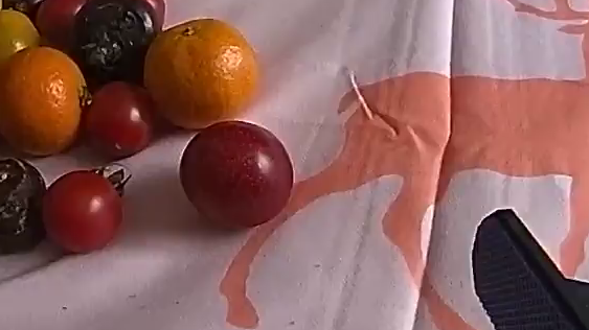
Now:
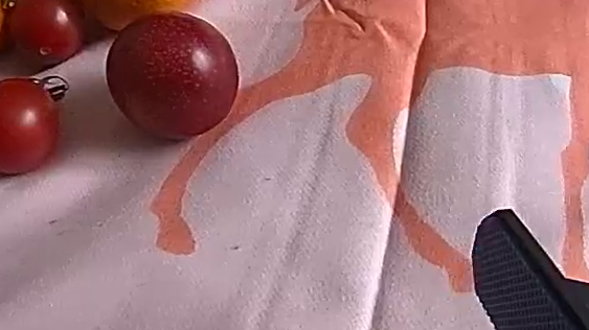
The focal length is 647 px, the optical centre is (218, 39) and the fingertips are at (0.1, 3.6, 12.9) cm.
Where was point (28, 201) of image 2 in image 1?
[108, 278]
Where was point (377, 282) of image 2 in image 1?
out of view
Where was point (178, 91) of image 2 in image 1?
[244, 191]
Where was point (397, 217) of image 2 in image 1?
[422, 299]
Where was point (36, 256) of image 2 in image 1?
[119, 327]
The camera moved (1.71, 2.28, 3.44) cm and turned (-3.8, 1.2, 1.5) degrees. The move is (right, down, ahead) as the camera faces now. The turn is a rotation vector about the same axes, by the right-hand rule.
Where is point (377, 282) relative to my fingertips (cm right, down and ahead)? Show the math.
Match in image 1: out of view, so can't triangulate
Depth by eye ≈ 15.1 cm
Right of the camera ≈ 4.0 cm
Down from the camera ≈ 6.1 cm
From the fingertips = (right, down, depth) − fingertips = (4.0, 6.1, 15.1) − (0.1, 3.6, 12.9) = (3.9, 2.5, 2.2) cm
Between the fingers? no
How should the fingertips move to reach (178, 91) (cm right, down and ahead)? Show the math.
Match in image 1: (244, 191)
Lens distortion: small
Without the rotation = (244, 191) rotated by (3.8, -1.2, -1.5) degrees = (234, 146)
Shift in x = 234 − 178 = 56 px
Pixels from centre = 234 − 218 = 16 px
Depth = (focal length × move right − pixels from centre × move ahead) ÷ shift = (647 × 1.71 − 16 × 3.44) ÷ 56 = (1106.37 − 55.04) ÷ 56 = 1051.33 ÷ 56 = 18.8 cm
Right of the camera = (x − centre x) × depth ÷ focal length = (178 − 218) × 18.8 ÷ 647 = -1.2 cm
Down from the camera = (y − centre y) × depth ÷ focal length = (91 − 39) × 18.8 ÷ 647 = 1.5 cm
From the fingertips = (right, down, depth) − fingertips = (-1.2, 1.5, 18.8) − (0.1, 3.6, 12.9) = (-1.3, -2.1, 5.9) cm
Between the fingers? no
